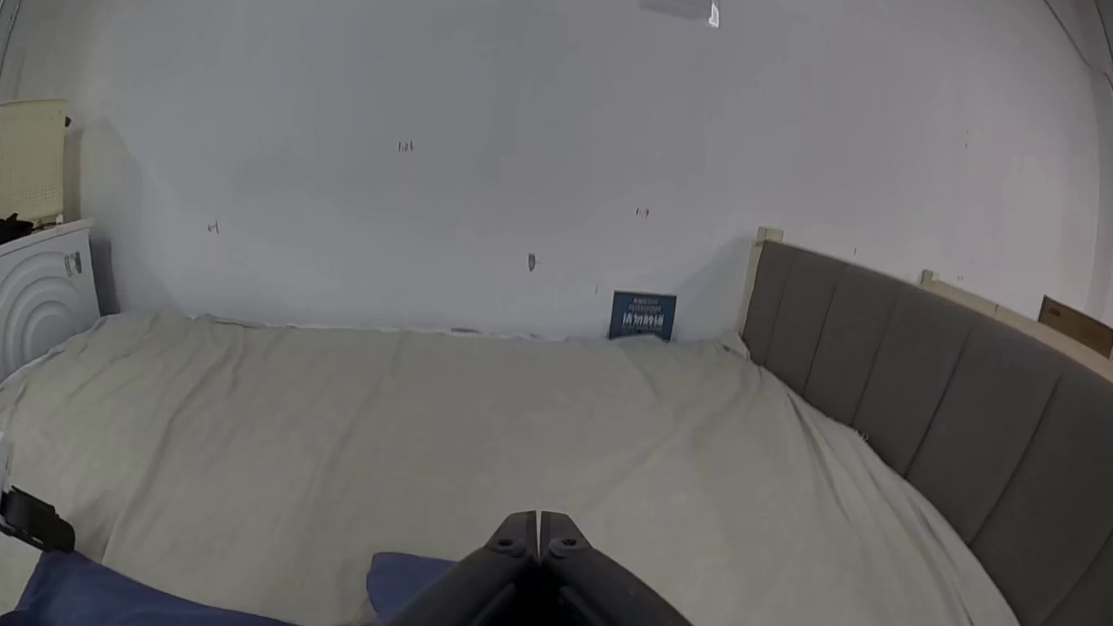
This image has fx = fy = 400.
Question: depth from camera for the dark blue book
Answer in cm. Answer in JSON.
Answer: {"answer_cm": 107.0}

